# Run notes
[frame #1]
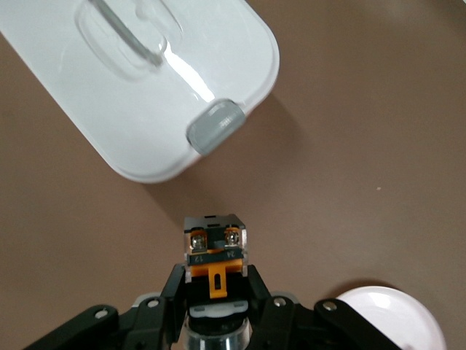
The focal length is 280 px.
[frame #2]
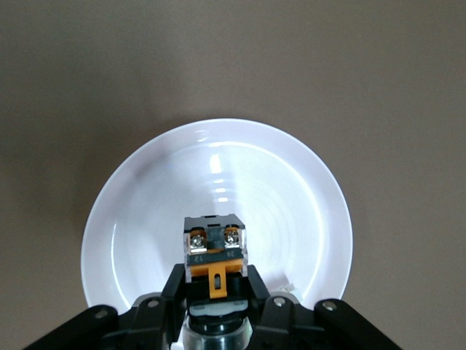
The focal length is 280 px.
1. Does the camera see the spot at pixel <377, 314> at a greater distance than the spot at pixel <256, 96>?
Yep
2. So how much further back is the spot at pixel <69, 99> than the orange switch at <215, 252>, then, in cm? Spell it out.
Five centimetres
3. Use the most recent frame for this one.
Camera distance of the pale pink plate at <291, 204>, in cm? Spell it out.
Twenty-one centimetres
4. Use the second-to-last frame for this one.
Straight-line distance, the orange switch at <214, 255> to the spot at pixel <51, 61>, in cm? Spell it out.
Thirty-three centimetres
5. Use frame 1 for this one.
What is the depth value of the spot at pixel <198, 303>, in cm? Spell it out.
Thirteen centimetres
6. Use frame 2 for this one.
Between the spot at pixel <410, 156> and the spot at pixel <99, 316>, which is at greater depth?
The spot at pixel <410, 156>
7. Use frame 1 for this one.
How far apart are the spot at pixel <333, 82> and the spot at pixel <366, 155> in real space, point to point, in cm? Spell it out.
Thirteen centimetres
